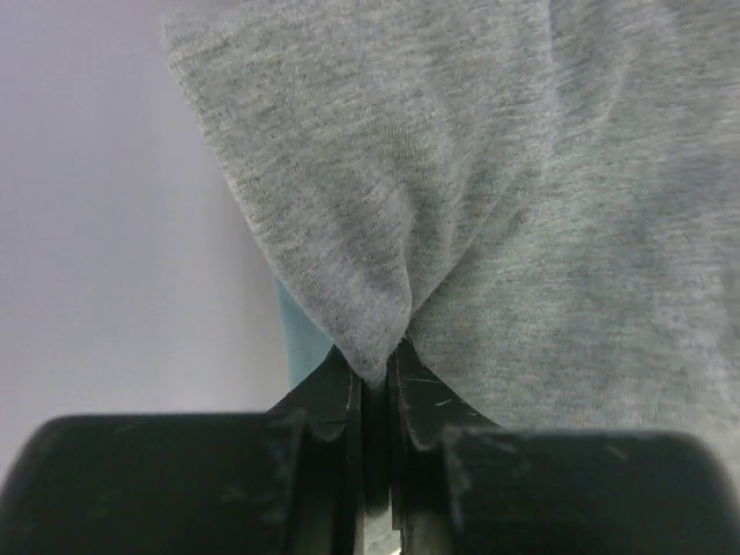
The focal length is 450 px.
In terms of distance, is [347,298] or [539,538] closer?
[539,538]

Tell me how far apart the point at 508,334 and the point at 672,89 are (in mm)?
102

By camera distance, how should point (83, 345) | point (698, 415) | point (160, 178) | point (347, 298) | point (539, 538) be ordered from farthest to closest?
point (160, 178) > point (83, 345) > point (698, 415) > point (347, 298) > point (539, 538)

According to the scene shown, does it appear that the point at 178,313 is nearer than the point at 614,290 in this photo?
No

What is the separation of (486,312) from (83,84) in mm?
204

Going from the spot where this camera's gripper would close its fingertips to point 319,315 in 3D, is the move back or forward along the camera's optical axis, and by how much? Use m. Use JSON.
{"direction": "back", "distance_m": 0.044}

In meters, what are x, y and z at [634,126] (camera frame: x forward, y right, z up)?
(0.156, 0.090, 0.053)

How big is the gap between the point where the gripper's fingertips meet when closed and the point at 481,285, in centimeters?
4.1

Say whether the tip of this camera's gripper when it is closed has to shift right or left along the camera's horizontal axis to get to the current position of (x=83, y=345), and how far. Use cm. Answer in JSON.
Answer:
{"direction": "left", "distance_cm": 14.2}

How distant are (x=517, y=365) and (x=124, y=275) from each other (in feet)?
0.644

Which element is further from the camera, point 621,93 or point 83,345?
point 83,345

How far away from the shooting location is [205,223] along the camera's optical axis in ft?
0.901

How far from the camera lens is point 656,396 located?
15.2 centimetres

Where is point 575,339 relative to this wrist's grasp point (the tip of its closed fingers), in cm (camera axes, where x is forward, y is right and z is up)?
(0.7, 6.8, -0.2)

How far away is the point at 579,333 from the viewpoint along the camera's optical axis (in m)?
0.156

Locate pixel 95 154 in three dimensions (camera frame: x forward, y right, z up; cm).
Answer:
(21.1, -13.3, 5.9)

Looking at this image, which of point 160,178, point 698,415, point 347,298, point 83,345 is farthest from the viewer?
point 160,178

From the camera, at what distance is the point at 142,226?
0.237 m

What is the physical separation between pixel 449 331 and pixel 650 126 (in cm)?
10.0

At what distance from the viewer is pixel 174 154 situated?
25.1 centimetres

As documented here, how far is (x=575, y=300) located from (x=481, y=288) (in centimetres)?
3.3

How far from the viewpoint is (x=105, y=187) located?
217 millimetres

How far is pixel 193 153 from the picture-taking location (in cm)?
26.2

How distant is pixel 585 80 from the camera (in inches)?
6.00

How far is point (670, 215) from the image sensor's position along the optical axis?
15.4 centimetres

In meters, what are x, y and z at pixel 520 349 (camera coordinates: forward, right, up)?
(0.157, 0.050, -0.025)

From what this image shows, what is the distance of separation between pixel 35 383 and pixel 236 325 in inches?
4.87
